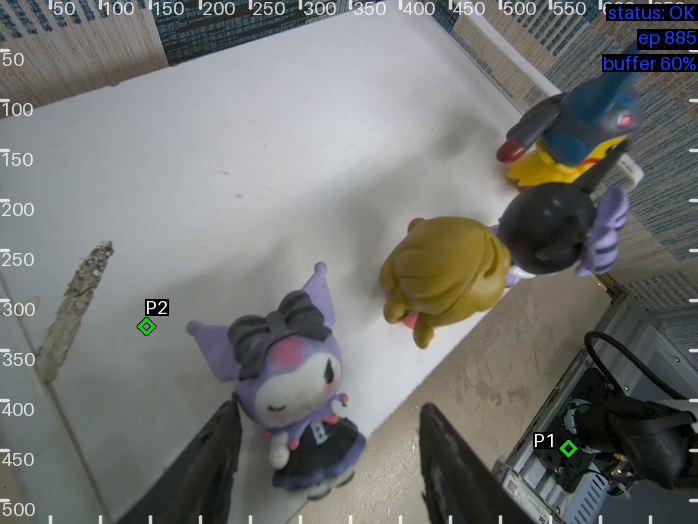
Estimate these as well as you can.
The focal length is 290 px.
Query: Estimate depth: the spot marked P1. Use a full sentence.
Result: The spot marked P1 lies at roughly 49.1 centimetres from the camera.
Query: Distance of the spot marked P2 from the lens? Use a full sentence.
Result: The distance from the camera to the spot marked P2 is 11.1 centimetres.
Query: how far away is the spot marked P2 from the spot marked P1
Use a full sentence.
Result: The segment joining the spot marked P1 and the spot marked P2 has a length of 61.9 centimetres.
